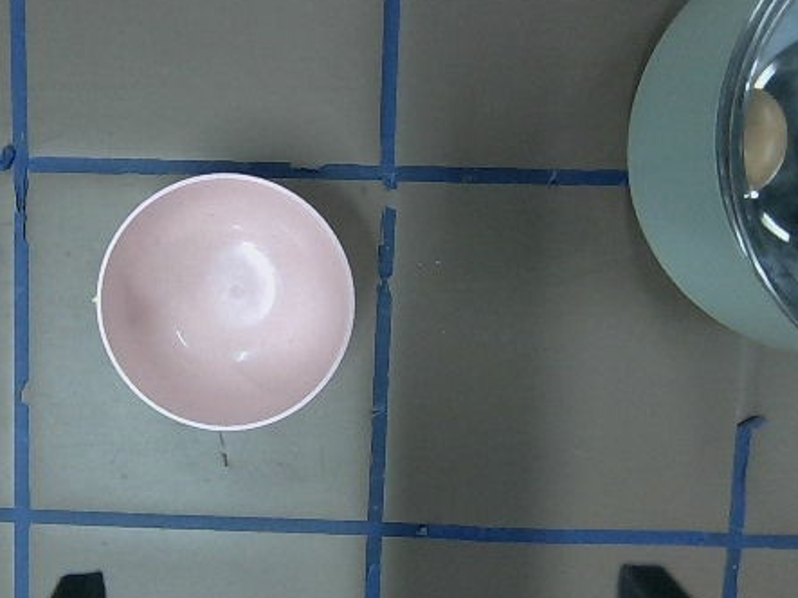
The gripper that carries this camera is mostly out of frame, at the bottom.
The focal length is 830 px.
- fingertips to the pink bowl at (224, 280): Left: 5.6 centimetres, up: 2.5 centimetres, forward: 38.3 centimetres
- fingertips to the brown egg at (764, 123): Right: 25.8 centimetres, up: 12.0 centimetres, forward: 32.9 centimetres
